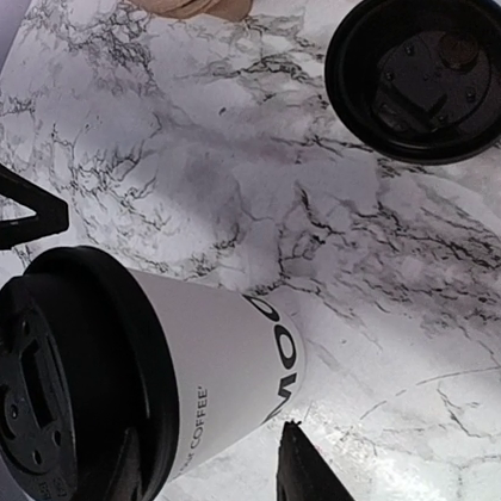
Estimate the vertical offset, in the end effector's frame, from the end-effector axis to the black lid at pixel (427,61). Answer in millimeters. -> Shift 92 millimeters up.
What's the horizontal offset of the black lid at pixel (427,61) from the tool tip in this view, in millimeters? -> Just about 101 millimeters right.
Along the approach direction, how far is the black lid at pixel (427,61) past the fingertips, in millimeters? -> That'd be 115 millimeters.
